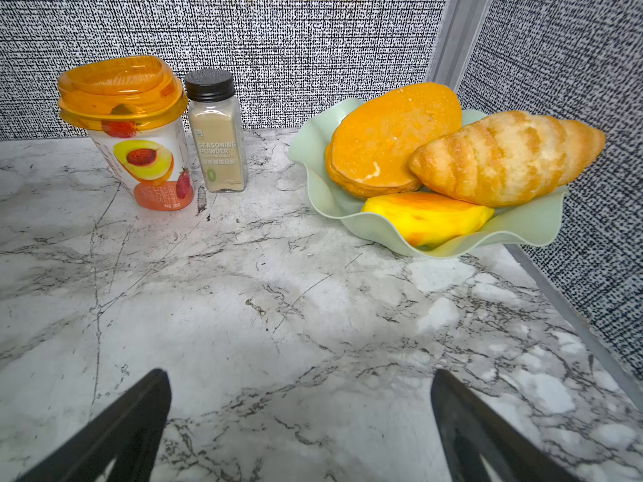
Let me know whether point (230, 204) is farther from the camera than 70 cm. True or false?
false
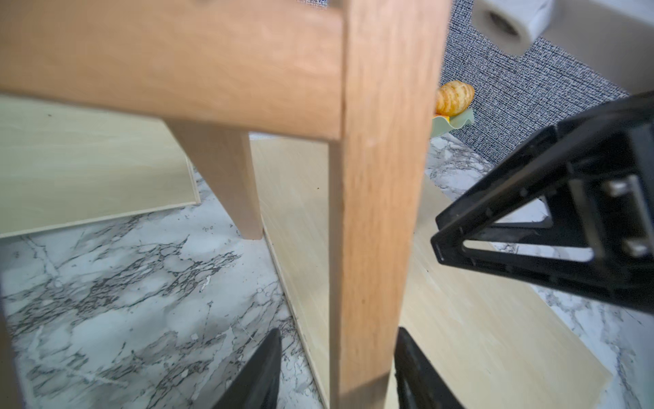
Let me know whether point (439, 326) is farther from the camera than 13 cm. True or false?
true
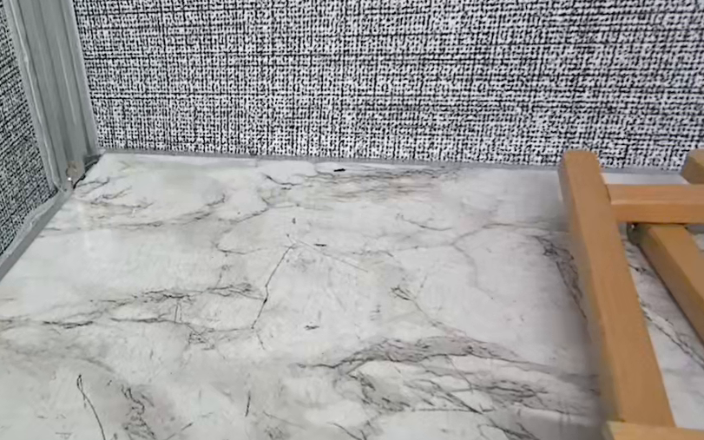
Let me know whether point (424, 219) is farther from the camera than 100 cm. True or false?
false
